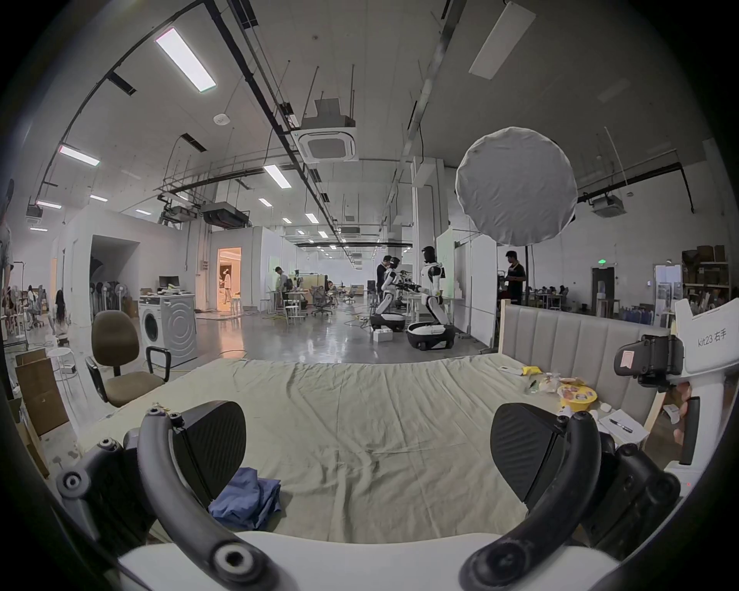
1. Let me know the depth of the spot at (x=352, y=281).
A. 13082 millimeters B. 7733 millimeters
B
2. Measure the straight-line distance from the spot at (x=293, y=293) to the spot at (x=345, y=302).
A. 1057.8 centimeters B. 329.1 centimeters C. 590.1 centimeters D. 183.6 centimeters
D
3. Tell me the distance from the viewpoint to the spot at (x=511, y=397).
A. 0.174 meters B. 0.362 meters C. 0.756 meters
C
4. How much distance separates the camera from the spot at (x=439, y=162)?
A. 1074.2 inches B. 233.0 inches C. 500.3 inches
B
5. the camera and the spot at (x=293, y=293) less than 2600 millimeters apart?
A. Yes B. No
B
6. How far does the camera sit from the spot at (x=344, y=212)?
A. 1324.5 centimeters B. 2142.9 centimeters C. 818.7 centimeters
C
